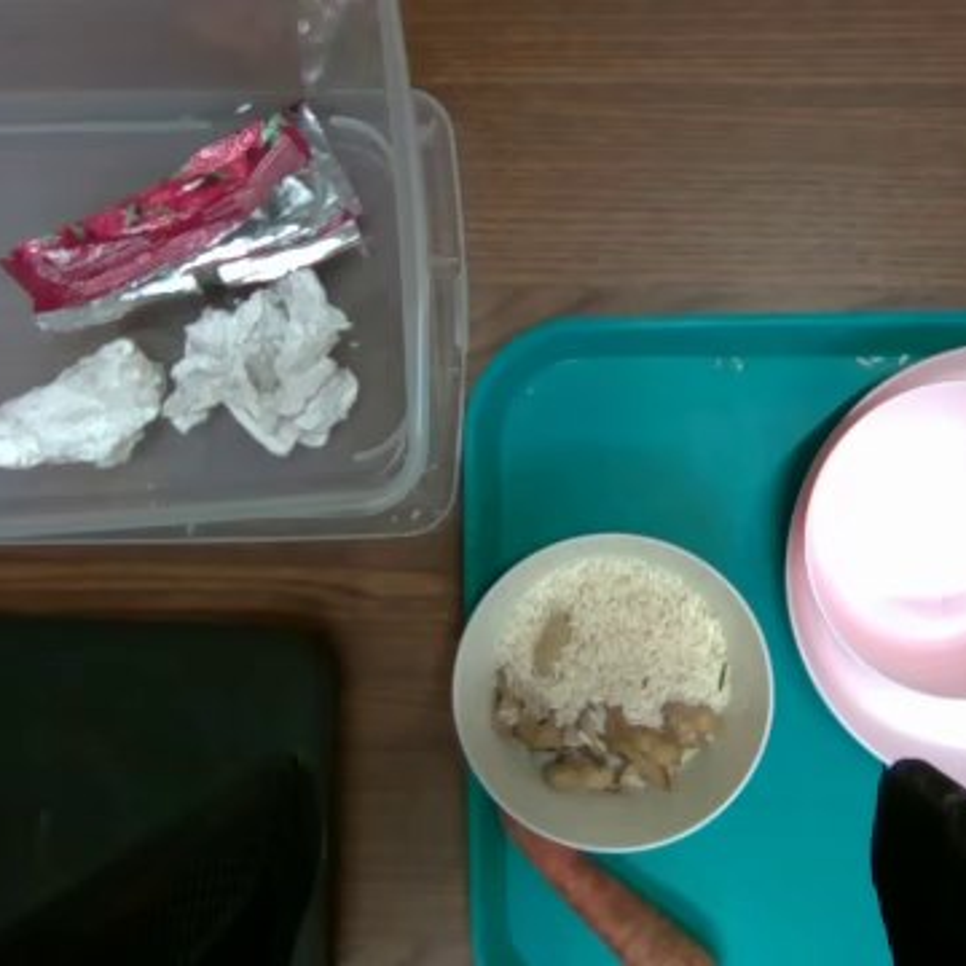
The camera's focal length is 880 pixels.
**To keep the red-and-silver wrapper at (250, 216) in view, which half of the photo should you cover, the right or left?**
Right.

**If grasping right here misses the red-and-silver wrapper at (250, 216), should the retry be further to the left or right in the camera view?**
Left.

